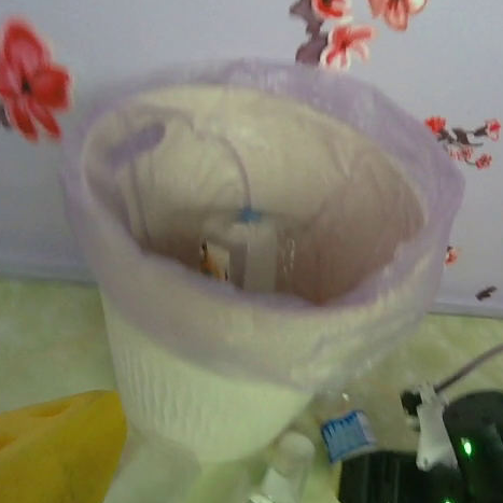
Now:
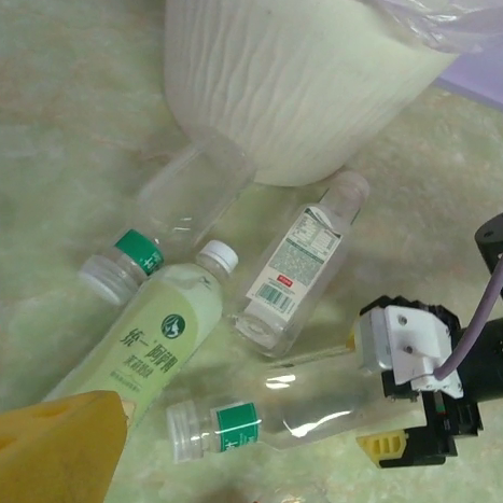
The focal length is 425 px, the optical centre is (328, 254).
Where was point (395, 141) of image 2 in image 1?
hidden
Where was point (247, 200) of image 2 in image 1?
[201, 486]
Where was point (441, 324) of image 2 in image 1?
out of view
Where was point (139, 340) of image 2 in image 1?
out of view
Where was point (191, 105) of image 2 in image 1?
[139, 414]
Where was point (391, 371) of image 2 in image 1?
out of view
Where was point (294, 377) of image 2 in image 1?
out of view
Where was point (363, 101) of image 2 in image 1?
[279, 406]
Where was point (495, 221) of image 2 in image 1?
moved
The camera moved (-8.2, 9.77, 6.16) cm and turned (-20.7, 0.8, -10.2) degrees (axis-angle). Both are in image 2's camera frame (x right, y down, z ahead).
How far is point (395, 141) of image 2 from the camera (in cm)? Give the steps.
In image 1: hidden, so can't triangulate
Estimated depth: about 53.9 cm
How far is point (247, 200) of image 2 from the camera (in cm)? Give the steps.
In image 1: (201, 486)
Lens distortion: small
With the camera's turn undone = (201, 486) rotated by (20.7, -0.8, 10.2) degrees = (186, 292)
Shift in y = 292 - 200 = 92 px
Pixels from centre = 292 - 254 = 38 px
Depth = (focal length * move down - pixels from centre * move ahead) / shift = (425 * 9.77 - 38 * 6.16) / 92 = (4152.25 - 234.08) / 92 = 3918.17 / 92 = 42.6 cm
